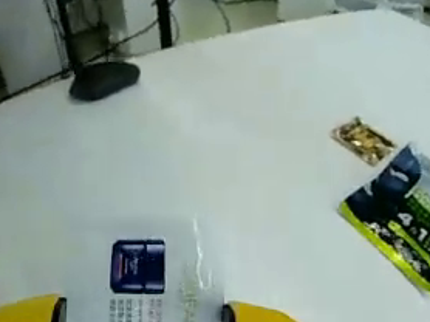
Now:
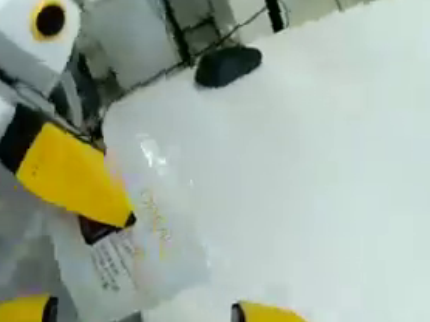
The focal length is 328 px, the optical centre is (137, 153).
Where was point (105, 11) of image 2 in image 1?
[0, 9]
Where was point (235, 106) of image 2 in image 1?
[108, 122]
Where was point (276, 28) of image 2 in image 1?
[164, 44]
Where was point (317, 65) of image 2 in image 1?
[196, 86]
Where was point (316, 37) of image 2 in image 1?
[201, 58]
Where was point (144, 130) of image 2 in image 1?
[13, 140]
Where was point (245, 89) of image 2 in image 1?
[119, 105]
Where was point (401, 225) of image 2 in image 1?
[267, 249]
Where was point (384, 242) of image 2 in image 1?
[248, 265]
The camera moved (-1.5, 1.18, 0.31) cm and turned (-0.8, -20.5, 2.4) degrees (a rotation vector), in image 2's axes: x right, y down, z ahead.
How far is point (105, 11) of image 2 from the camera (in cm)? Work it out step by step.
In image 1: (0, 9)
Lens distortion: too large to triangulate
Depth ≈ 161.9 cm
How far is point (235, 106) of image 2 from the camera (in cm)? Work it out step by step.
In image 1: (108, 122)
Lens distortion: small
Without the rotation = (108, 122) rotated by (0.8, 20.5, -2.4) degrees = (226, 115)
Shift in x = 226 - 235 = -9 px, too small to triangulate
Depth ≈ 35.8 cm
